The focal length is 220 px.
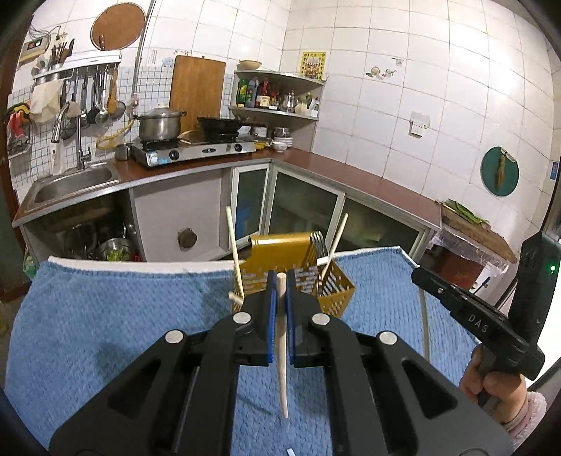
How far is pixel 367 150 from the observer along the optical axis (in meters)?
1.506

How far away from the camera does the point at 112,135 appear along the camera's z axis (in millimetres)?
953

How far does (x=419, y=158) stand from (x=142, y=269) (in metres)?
1.650

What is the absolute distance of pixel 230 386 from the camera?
4.8cm

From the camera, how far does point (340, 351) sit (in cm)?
6.0

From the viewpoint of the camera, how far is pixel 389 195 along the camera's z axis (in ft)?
3.614

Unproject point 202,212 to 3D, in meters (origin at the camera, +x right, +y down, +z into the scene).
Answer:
(-0.460, -0.068, 1.234)

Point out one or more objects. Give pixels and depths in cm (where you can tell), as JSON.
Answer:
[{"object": "kitchen counter", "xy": [368, 179], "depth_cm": 133.3}, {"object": "pale chopstick", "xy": [282, 351]}, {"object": "yellow perforated utensil holder", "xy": [281, 253], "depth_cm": 28.9}, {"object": "blue towel", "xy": [123, 316], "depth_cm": 27.5}, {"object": "fork", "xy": [318, 242], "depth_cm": 30.2}]

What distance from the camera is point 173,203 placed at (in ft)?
3.408

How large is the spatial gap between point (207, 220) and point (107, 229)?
679 millimetres

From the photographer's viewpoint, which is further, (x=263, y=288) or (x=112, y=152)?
(x=112, y=152)

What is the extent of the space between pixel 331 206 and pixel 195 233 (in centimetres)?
82.3

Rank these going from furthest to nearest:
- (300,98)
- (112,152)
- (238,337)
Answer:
1. (300,98)
2. (112,152)
3. (238,337)

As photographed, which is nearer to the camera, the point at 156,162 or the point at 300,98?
the point at 156,162

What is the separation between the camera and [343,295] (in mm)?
266

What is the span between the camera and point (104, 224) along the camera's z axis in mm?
1038

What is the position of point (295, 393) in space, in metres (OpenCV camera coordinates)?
(0.022, 0.239, 0.237)

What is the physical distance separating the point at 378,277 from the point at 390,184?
1.085 metres
